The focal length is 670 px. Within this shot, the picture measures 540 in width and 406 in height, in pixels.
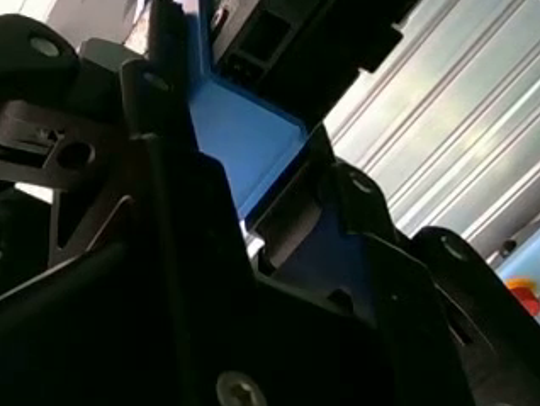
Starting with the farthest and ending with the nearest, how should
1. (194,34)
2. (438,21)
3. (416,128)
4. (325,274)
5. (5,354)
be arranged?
(416,128) > (438,21) > (194,34) > (325,274) > (5,354)

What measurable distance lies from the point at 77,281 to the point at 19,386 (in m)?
0.016

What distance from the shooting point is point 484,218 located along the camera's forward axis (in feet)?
2.003

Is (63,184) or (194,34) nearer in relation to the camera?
(63,184)

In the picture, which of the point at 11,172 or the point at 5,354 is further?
the point at 11,172

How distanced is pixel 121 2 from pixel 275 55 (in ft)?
1.144

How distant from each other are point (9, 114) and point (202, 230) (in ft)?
0.120

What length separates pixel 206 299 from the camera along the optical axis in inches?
3.08

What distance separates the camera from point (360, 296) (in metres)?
0.101

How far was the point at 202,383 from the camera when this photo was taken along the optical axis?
0.228 ft

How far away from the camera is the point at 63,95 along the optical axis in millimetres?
102

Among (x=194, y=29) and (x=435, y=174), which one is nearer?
(x=194, y=29)

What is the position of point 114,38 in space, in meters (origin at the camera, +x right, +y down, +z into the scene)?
(-0.109, -0.116, 0.457)

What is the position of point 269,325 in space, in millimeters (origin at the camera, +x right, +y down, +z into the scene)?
(0, 14, 84)

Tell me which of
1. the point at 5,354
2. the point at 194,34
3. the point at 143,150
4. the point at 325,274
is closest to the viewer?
the point at 5,354

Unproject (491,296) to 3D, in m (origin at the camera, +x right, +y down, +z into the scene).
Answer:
(0.037, 0.015, 0.122)

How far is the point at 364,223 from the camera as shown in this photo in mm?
119

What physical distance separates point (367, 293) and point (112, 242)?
37mm

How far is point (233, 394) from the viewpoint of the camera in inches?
2.80

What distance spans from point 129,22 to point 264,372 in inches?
16.23

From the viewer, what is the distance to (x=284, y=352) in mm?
81

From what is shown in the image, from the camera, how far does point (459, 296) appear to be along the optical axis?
4.66 inches

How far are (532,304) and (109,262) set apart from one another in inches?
22.07
